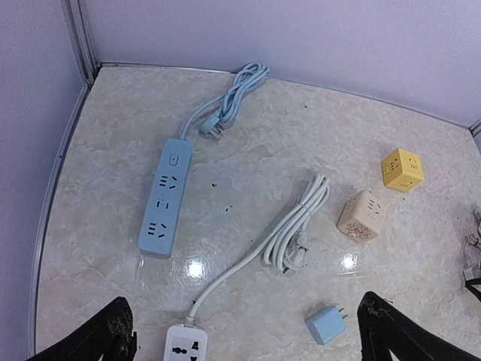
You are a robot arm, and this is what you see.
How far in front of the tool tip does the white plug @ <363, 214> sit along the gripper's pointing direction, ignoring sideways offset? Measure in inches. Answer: 9.4
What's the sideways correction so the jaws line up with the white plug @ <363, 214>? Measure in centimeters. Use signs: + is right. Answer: 17.9
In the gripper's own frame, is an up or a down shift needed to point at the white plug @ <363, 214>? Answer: down
